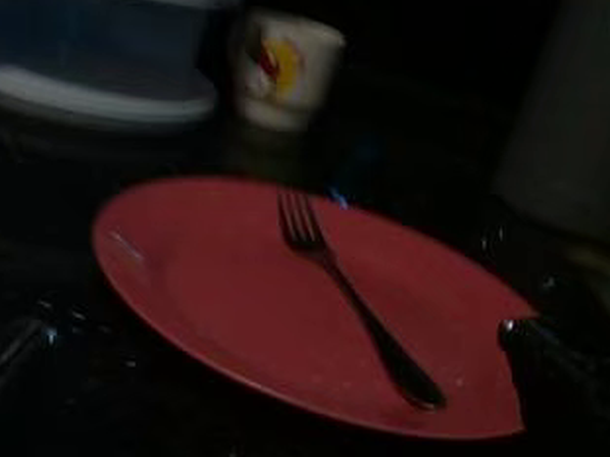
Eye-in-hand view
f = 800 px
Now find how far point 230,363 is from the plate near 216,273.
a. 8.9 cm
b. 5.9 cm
a. 8.9 cm
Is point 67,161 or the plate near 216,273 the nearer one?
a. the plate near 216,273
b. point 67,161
a. the plate near 216,273
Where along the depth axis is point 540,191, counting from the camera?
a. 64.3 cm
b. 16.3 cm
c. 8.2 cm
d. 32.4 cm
a. 64.3 cm
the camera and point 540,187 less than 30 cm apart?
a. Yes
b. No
b. No
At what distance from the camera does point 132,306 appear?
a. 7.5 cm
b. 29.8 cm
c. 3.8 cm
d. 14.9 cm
b. 29.8 cm
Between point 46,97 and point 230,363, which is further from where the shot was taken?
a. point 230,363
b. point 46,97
b. point 46,97
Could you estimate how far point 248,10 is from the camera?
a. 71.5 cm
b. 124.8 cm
a. 71.5 cm
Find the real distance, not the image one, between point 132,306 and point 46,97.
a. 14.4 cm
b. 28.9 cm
b. 28.9 cm
